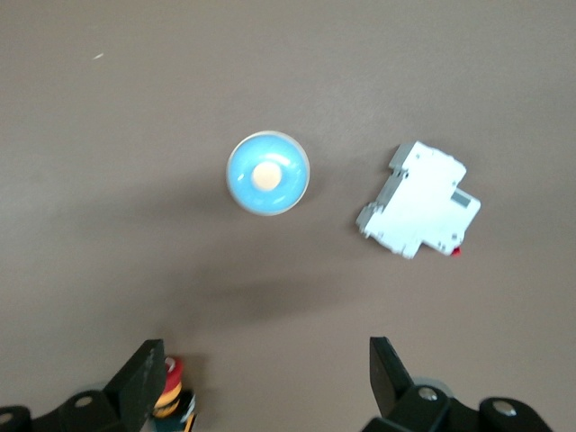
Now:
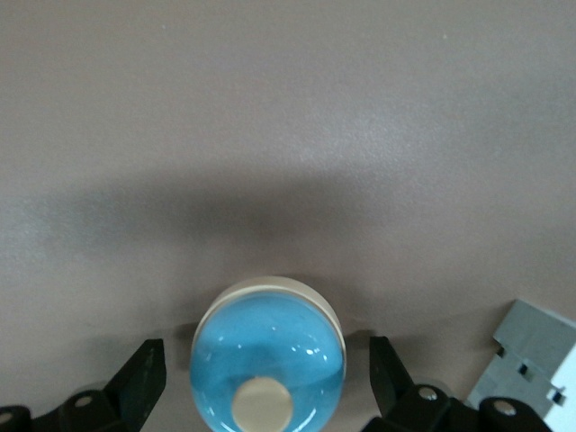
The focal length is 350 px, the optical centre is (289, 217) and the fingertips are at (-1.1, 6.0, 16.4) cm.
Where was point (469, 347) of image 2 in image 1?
[375, 172]
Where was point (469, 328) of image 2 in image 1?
[375, 161]
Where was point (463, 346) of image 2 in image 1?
[371, 172]
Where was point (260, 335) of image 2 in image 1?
[264, 147]
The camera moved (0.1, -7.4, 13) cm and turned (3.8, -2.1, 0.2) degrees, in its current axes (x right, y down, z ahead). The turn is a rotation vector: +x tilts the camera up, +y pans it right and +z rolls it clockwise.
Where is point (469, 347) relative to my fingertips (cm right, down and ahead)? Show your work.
Same point in image 1: (375, 172)
Lens distortion: small
Corrected for the turn = (375, 172) rotated by (-3.8, 2.1, -0.2) degrees = (388, 195)
Shift in y = 195 − 347 = -152 px
Pixels from centre = 195 − 217 = -22 px
Depth = (focal length × move down − pixels from centre × move ahead) ÷ shift = (350 × (-7.4) − (-22) × 13) ÷ (-152) = (-2590 − (-286)) ÷ (-152) = -2304 ÷ (-152) = 15.2 cm
Right of the camera = (x − centre x) × depth ÷ focal length = (469 − 289) × 15.2 ÷ 350 = 7.8 cm
Down from the camera = (y − centre y) × depth ÷ focal length = (347 − 217) × 15.2 ÷ 350 = 5.6 cm
From the fingertips = (right, down, depth) − fingertips = (7.8, 5.6, 15.2) − (-1.1, 6.0, 16.4) = (8.9, -0.4, -1.2) cm
Between the fingers? no
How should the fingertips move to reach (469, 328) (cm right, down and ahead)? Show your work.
Same point in image 1: (375, 161)
Lens distortion: small
Corrected for the turn = (375, 161) rotated by (-3.8, 2.1, -0.2) degrees = (388, 184)
Shift in y = 184 − 328 = -144 px
Pixels from centre = 184 − 217 = -33 px
Depth = (focal length × move down − pixels from centre × move ahead) ÷ shift = (350 × (-7.4) − (-33) × 13) ÷ (-144) = (-2590 − (-429)) ÷ (-144) = -2161 ÷ (-144) = 15.0 cm
Right of the camera = (x − centre x) × depth ÷ focal length = (469 − 289) × 15.0 ÷ 350 = 7.7 cm
Down from the camera = (y − centre y) × depth ÷ focal length = (328 − 217) × 15.0 ÷ 350 = 4.8 cm
From the fingertips = (right, down, depth) − fingertips = (7.7, 4.8, 15.0) − (-1.1, 6.0, 16.4) = (8.8, -1.2, -1.4) cm
Between the fingers? no
